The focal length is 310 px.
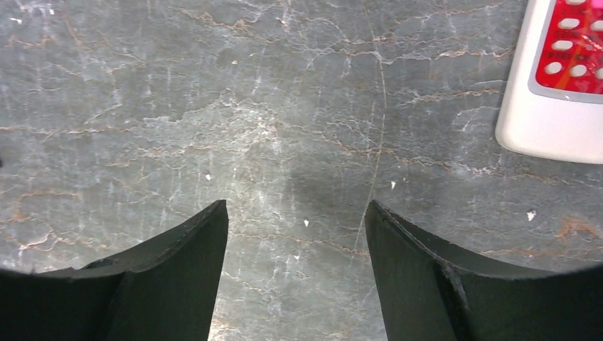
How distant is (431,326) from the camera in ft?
0.246

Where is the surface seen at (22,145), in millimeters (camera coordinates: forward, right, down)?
(241, -220, -20)

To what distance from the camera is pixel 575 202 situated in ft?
0.513

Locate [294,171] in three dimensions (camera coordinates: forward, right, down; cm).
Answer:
(19.0, -0.4, 0.0)

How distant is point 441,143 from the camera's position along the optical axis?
168 millimetres

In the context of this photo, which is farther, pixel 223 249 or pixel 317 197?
pixel 317 197

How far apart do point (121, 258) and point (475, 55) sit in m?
0.180

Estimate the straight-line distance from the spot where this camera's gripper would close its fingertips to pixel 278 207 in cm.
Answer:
4.8

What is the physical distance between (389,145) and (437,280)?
113 mm

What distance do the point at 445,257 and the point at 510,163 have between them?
0.113m

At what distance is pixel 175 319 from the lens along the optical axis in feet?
0.282

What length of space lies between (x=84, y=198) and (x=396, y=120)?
23.3 centimetres

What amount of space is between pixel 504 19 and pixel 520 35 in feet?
0.041

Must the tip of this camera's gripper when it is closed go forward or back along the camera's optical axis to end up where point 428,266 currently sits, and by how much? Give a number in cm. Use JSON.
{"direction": "back", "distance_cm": 7.3}

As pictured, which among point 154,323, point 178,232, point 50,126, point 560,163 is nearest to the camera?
point 154,323

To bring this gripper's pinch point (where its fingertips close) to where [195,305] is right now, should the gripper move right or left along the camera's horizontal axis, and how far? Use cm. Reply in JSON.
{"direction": "left", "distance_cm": 3.3}

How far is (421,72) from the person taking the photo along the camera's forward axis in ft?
0.544

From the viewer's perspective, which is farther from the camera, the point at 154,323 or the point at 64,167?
the point at 64,167

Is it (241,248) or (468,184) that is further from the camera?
(241,248)

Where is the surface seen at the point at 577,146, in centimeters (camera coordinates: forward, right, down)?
(14.1, 12.9, -1.2)

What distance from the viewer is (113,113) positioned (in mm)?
217

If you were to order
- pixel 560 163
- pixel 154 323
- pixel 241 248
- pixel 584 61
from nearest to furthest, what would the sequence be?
pixel 154 323, pixel 584 61, pixel 560 163, pixel 241 248

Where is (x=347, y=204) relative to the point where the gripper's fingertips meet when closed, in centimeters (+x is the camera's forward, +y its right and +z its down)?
(3.5, 3.0, 0.3)

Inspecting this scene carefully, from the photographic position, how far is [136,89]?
0.687 feet

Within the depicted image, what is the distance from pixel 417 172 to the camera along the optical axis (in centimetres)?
17.3

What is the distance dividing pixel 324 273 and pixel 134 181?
0.148 m

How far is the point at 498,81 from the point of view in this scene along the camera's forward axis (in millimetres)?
158
